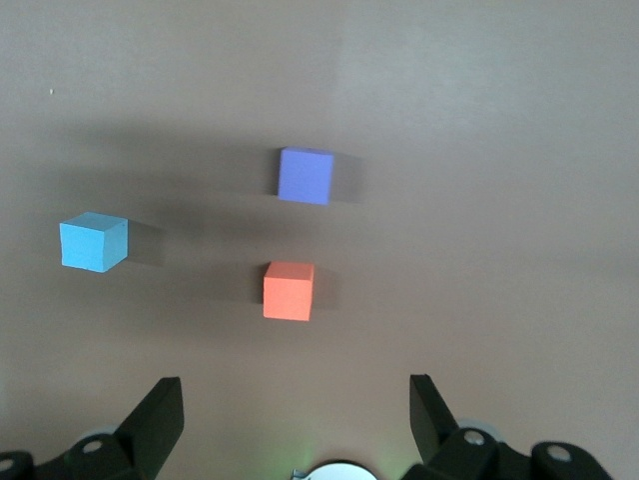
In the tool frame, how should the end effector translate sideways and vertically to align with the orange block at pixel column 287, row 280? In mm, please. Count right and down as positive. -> [-32, 32]
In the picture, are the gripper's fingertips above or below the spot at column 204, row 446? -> above
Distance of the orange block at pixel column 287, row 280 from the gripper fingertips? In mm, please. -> 349
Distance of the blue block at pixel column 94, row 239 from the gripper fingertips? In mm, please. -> 450
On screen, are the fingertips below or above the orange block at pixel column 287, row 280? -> below
